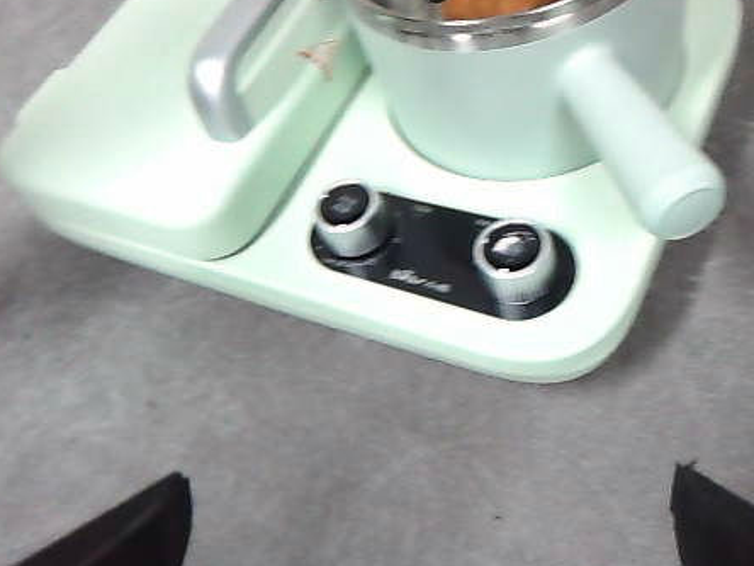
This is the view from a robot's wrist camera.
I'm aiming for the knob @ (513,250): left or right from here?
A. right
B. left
A
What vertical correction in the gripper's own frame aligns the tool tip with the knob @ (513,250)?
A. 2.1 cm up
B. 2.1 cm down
B
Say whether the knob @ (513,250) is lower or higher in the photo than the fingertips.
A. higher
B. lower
A
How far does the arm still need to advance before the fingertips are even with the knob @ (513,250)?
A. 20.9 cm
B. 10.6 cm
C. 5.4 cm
A
